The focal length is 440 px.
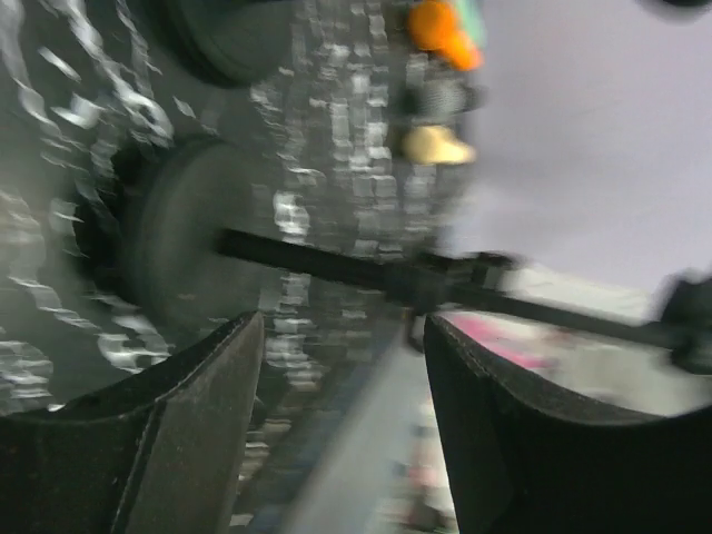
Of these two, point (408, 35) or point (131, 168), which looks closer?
point (131, 168)

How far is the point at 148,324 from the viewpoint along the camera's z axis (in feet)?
0.845

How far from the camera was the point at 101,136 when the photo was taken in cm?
20.9

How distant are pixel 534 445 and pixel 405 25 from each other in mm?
514

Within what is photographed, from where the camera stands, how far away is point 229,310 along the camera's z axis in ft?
0.969

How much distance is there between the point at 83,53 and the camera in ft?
0.633

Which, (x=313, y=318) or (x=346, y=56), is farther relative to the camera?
(x=313, y=318)

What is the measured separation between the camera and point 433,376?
13.1cm

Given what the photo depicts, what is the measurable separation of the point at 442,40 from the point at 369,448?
60.3cm

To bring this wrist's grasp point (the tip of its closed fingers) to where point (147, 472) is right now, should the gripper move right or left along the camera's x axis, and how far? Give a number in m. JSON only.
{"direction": "left", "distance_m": 0.028}

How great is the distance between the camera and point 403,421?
0.872m

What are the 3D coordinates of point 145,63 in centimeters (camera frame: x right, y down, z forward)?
(-10.3, -10.5, 22.0)

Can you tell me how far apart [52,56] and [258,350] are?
156mm

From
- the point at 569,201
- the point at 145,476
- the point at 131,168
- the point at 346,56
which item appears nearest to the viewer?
the point at 145,476

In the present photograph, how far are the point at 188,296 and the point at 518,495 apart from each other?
0.209 metres

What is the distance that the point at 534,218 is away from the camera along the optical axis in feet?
2.947

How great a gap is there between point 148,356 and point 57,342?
59mm

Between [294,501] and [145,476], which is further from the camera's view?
[294,501]

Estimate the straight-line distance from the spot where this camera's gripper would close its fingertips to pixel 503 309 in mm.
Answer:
117

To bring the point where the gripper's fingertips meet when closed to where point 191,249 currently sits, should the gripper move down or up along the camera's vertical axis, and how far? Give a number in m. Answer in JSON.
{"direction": "up", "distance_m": 0.030}

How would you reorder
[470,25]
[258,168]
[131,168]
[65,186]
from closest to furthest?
[65,186]
[131,168]
[258,168]
[470,25]

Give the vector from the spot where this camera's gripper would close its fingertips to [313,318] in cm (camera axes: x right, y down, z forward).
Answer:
(-3.3, 3.0, 29.0)

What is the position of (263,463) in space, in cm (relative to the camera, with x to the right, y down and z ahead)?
(-8.2, 18.7, 42.0)

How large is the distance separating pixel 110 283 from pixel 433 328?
0.180 metres

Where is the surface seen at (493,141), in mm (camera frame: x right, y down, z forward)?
(283, -250, 842)

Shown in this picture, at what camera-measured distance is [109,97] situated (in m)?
0.207

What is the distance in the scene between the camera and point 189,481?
80 millimetres
